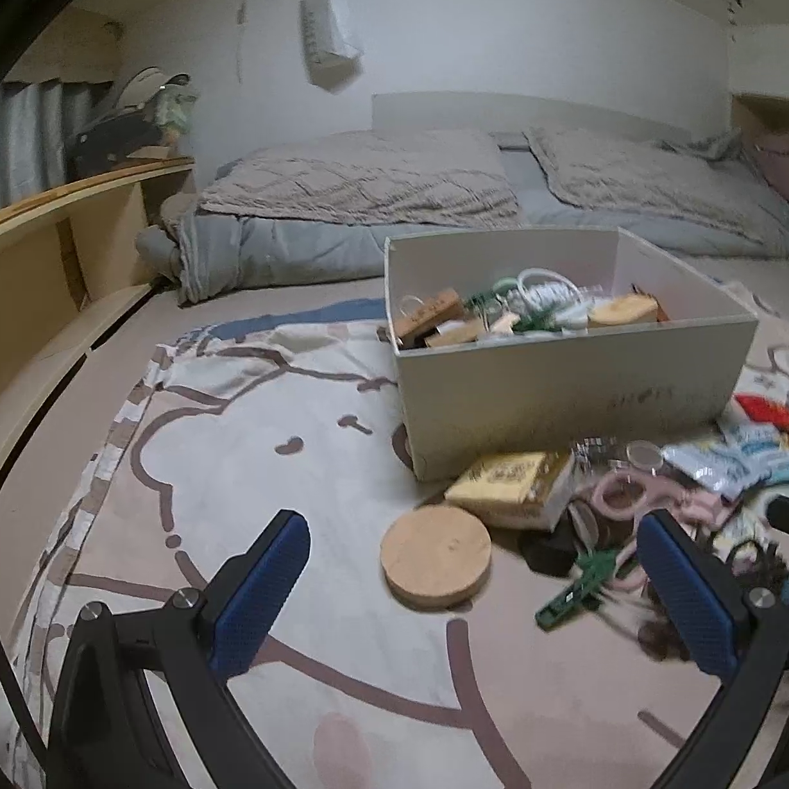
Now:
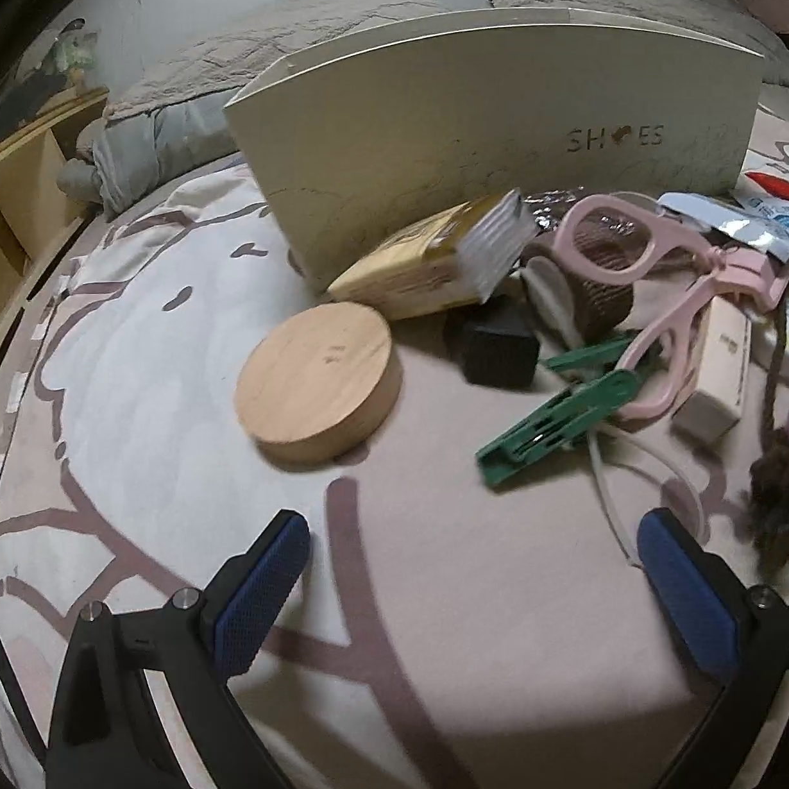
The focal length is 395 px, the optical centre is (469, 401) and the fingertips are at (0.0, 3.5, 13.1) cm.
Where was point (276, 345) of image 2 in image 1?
[409, 528]
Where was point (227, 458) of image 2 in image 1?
[366, 594]
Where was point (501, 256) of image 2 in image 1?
[562, 502]
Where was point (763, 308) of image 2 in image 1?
[710, 529]
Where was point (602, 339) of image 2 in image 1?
[609, 548]
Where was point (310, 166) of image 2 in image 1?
[446, 410]
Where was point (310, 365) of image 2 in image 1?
[437, 549]
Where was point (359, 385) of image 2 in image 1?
[472, 569]
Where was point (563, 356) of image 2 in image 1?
[586, 558]
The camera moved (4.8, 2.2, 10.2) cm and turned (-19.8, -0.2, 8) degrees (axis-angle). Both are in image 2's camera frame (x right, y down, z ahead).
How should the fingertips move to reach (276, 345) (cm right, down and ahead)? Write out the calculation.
Match in image 1: (409, 528)
Lens distortion: too large to triangulate
Depth ≈ 14.6 cm
Right of the camera ≈ -7.9 cm
Down from the camera ≈ -2.3 cm
Offset = (right, down, depth) - fingertips = (-7.9, -2.3, 14.6) - (0.0, 3.5, 13.1) = (-7.9, -5.8, 1.5) cm
Between the fingers? no
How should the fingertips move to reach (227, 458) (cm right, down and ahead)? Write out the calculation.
Match in image 1: (366, 594)
Lens distortion: too large to triangulate
Depth ≈ 13.5 cm
Right of the camera ≈ -9.7 cm
Down from the camera ≈ 2.3 cm
Offset = (right, down, depth) - fingertips = (-9.7, 2.3, 13.5) - (0.0, 3.5, 13.1) = (-9.7, -1.2, 0.4) cm
Between the fingers? no
